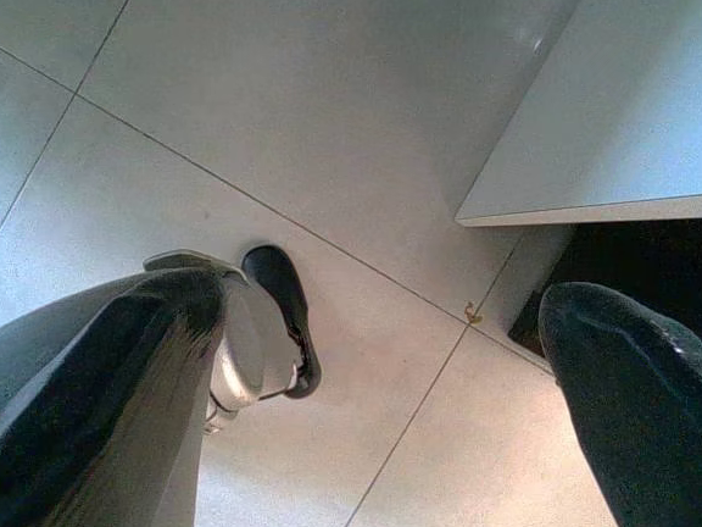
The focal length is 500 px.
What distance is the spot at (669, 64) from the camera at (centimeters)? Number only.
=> 32.5
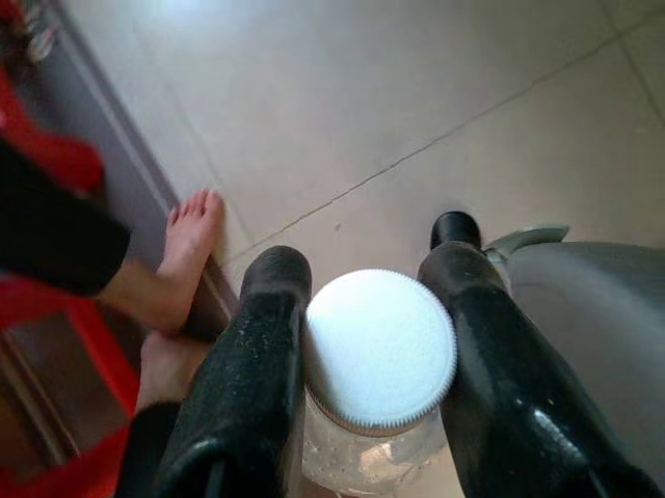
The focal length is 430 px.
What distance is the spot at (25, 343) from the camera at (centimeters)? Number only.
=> 81.8
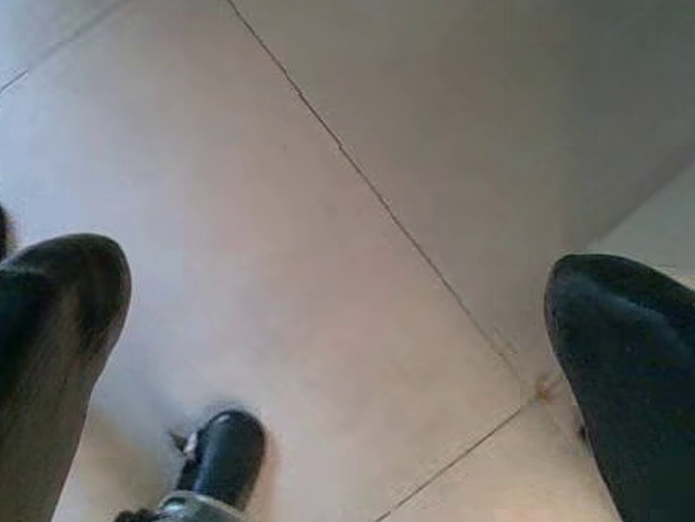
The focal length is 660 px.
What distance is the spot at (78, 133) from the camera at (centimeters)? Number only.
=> 62.6
